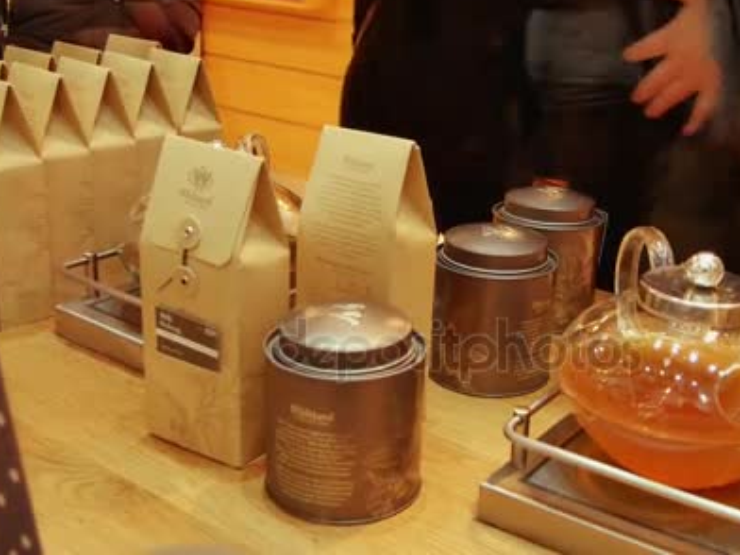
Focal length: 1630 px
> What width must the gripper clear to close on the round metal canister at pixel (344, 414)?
about 8cm
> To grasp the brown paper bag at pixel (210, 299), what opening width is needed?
about 8cm
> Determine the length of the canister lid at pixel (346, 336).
about 7cm
